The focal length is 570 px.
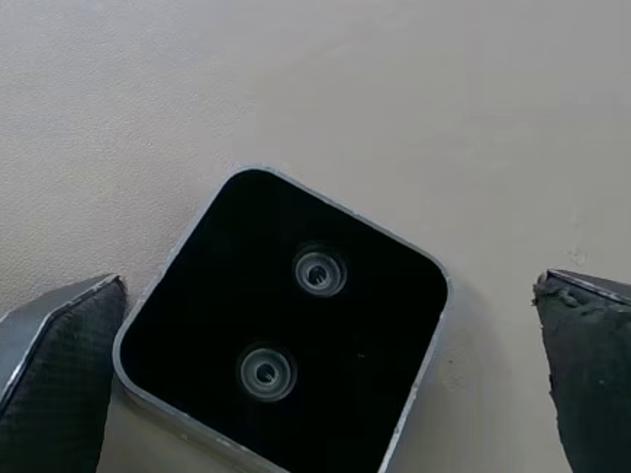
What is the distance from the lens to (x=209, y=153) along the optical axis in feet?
0.431

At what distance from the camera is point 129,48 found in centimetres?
14.0

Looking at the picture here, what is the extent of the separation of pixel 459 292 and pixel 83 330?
0.268 feet

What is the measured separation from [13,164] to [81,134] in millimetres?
16

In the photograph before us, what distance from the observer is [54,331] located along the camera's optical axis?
0.234ft

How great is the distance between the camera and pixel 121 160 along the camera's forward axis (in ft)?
0.408

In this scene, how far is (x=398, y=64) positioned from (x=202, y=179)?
6.9cm

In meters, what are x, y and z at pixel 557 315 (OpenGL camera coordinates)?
(0.039, -0.013, -0.096)

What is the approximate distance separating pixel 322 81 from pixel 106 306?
0.088m

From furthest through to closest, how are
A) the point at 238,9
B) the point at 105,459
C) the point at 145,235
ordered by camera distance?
the point at 238,9, the point at 145,235, the point at 105,459

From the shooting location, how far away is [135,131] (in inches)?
5.07

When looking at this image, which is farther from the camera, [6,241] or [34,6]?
[34,6]

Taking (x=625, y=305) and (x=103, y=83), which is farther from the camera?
(x=103, y=83)

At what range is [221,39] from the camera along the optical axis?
0.149 meters

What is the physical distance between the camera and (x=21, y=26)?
135 millimetres

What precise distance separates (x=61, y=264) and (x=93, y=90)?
4.5cm

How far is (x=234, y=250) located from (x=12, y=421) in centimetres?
5.6

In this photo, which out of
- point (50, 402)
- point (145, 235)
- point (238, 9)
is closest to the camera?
point (50, 402)

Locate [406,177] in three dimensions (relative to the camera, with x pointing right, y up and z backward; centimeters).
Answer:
(2.2, 1.4, -14.4)

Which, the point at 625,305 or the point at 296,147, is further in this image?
the point at 296,147

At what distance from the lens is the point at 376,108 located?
0.153 metres

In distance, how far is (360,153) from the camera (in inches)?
5.65

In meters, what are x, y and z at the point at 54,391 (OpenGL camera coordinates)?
(-0.033, -0.020, -0.070)
